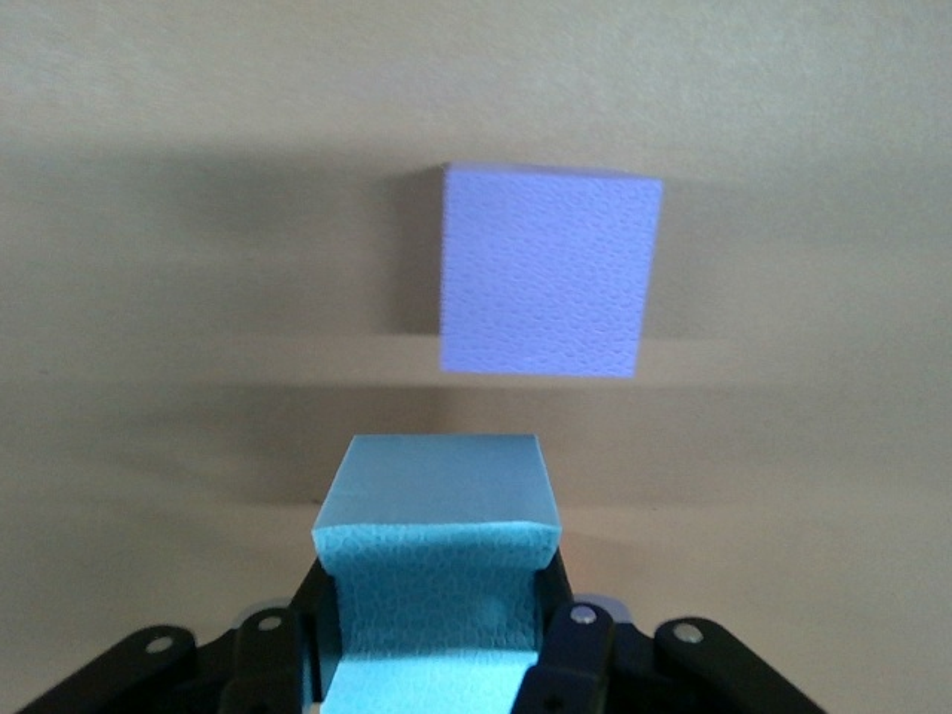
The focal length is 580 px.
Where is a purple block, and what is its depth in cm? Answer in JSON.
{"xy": [551, 271], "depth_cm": 16.1}
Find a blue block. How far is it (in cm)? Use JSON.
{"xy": [435, 552], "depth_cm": 13.5}
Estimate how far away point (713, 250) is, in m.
0.222
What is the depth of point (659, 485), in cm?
26.2
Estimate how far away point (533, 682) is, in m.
0.089
